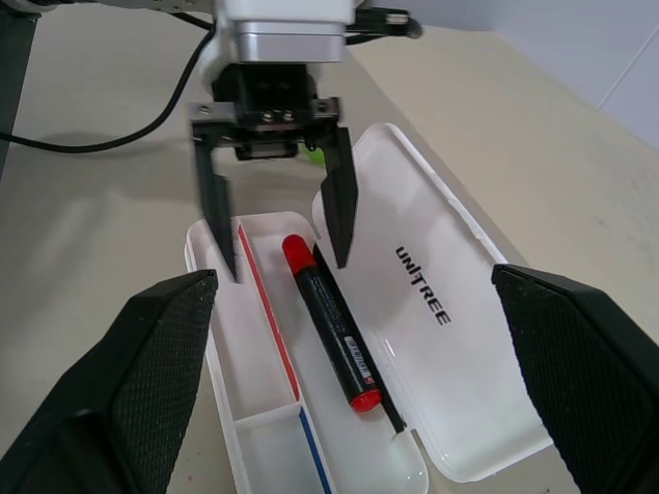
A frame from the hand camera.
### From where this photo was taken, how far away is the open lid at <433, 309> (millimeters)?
236 mm

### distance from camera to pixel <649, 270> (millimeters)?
400 mm

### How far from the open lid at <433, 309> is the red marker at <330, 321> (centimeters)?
6.2 cm

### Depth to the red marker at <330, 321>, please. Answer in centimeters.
25.3 cm

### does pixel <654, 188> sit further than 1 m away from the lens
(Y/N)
N

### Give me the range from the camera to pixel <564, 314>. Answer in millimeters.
75 mm

